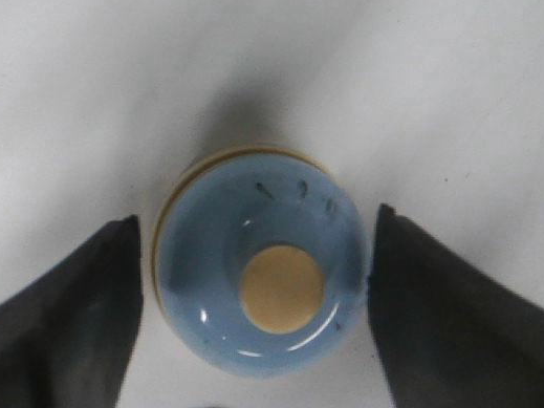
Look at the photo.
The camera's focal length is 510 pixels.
Input: What does the bell seen at (259,266) measure across? Roughly is fine.
Output: Edge to edge, the bell seen at (259,266) spans 0.05 meters.
Input: what depth is the bell seen at (259,266) at
Roughly is fine.
Output: The estimated depth of the bell seen at (259,266) from the camera is 0.12 meters.
